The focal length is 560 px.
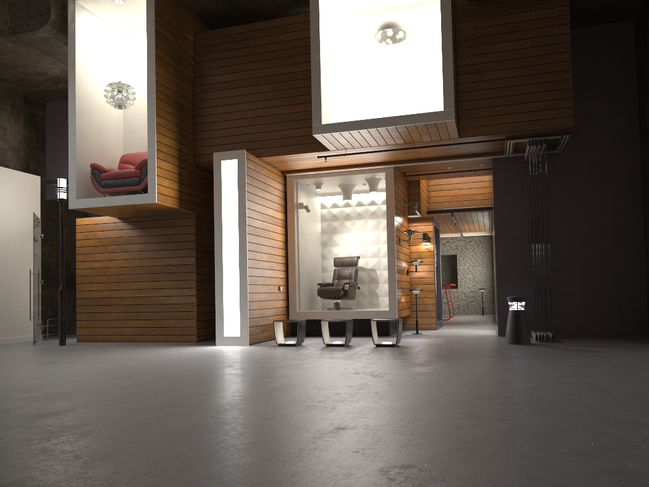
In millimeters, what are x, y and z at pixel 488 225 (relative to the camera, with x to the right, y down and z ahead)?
(4399, -1234, 15015)

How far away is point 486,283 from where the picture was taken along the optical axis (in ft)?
61.1

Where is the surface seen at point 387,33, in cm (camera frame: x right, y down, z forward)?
(98, -371, 873)

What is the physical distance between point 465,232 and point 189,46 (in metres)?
9.93

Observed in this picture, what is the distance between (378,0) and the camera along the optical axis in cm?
935

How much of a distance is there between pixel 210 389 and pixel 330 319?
3.93 m

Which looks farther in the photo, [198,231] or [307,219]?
[307,219]

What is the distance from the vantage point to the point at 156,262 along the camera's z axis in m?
9.81

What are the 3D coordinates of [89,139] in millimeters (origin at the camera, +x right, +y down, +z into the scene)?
(-3884, -2178, 9284)

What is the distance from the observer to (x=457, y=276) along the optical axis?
1889 cm

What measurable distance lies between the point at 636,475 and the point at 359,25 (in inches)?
355

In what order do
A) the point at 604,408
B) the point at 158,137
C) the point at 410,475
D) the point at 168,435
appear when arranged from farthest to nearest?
the point at 158,137 > the point at 604,408 > the point at 168,435 > the point at 410,475

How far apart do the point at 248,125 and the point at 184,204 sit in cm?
169

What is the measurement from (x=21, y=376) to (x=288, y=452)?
4.21 m

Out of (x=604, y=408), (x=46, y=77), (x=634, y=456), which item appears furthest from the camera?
(x=46, y=77)

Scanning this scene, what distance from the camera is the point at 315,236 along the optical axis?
11639 millimetres

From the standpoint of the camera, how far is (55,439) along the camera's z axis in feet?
10.3

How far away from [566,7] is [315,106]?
3846mm

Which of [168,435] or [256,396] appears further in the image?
[256,396]

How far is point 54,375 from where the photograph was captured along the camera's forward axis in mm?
5816

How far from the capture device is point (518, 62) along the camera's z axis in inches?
322

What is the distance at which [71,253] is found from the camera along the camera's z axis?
12833 mm

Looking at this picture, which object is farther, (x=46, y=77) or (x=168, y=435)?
(x=46, y=77)
